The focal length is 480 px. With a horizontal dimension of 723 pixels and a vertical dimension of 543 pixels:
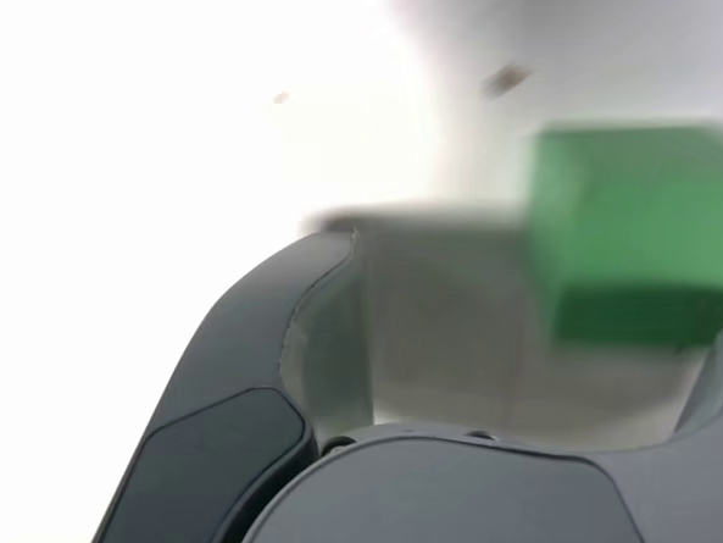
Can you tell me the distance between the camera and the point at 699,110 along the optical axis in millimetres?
110

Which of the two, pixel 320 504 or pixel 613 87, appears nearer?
pixel 320 504

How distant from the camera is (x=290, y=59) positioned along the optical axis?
116 millimetres

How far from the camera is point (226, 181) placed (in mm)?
133

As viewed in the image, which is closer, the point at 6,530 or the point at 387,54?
the point at 387,54

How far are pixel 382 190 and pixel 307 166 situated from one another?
0.069ft

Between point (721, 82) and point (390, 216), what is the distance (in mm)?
81

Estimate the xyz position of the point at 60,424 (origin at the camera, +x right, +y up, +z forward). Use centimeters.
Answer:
(-12.7, -6.4, 19.6)

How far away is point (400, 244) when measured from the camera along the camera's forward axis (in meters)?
0.135

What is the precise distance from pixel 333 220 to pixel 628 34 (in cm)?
8.2

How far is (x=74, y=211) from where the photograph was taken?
145mm

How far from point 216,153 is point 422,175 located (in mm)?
56

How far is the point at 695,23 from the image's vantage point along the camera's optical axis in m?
0.103

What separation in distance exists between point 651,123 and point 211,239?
4.72 inches

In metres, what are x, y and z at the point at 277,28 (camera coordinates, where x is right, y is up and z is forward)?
(-0.020, 0.057, 0.113)

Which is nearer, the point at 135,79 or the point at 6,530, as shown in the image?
the point at 135,79

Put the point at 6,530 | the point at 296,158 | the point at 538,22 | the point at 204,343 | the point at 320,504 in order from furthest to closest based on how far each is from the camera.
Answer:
the point at 6,530, the point at 296,158, the point at 538,22, the point at 204,343, the point at 320,504

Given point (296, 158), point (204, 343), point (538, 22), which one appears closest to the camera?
point (204, 343)

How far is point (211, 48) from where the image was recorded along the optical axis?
0.117 m

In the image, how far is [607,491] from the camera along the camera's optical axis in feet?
0.174

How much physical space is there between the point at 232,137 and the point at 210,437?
86 mm

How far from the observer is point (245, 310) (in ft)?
0.292

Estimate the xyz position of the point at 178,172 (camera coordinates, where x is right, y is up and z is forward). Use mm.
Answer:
(-52, 28, 134)
